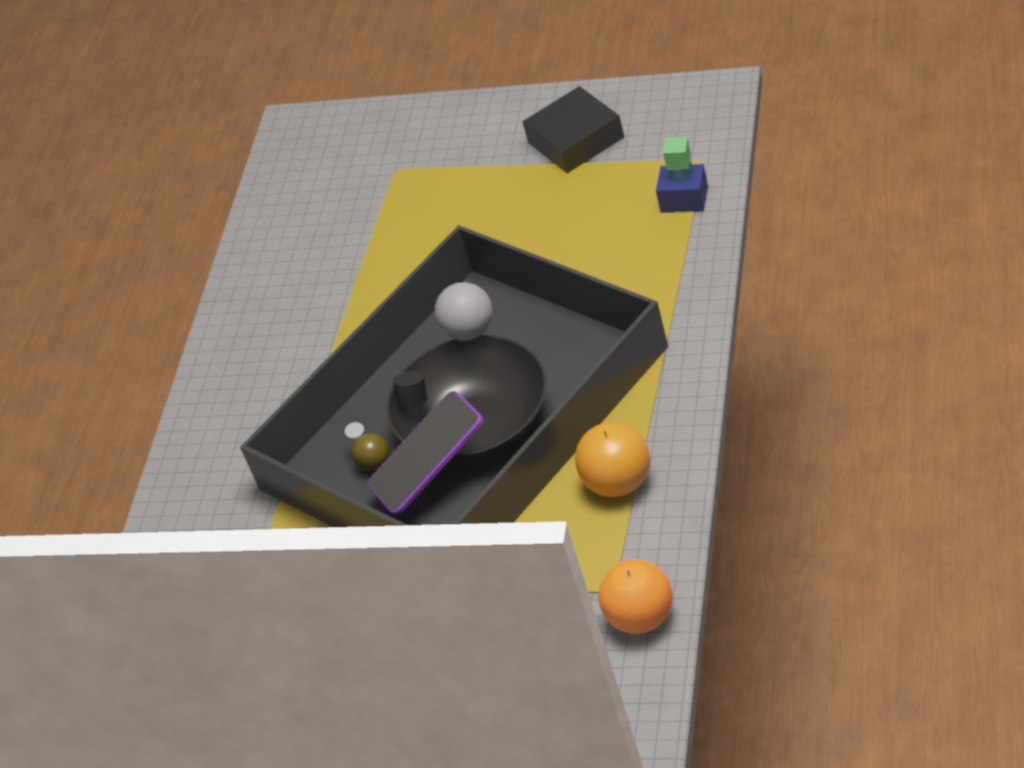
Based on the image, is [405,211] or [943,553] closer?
[405,211]

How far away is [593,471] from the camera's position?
7.697 ft

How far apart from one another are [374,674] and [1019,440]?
66.11 inches

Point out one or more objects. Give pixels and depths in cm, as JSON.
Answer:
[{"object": "coin", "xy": [354, 430], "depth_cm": 248.6}, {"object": "block", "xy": [682, 191], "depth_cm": 265.6}]

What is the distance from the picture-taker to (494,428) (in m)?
2.491

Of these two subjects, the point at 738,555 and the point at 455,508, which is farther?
the point at 738,555

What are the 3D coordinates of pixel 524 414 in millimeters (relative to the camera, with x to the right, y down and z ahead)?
(14, 35, 2486)

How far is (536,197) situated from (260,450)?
522 mm

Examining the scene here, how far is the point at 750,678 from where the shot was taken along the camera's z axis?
120.52 inches

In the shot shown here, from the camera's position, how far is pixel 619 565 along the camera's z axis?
7.358 feet

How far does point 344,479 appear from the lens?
2.494m

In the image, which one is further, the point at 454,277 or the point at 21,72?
the point at 21,72

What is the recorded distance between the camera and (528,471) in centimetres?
238.5

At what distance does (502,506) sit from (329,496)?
192mm

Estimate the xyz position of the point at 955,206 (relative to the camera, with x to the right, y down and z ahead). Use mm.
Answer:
(733, -293, 3616)

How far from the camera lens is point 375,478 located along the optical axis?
243.2cm

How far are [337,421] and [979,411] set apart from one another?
117.5 centimetres

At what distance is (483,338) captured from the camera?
253.3cm
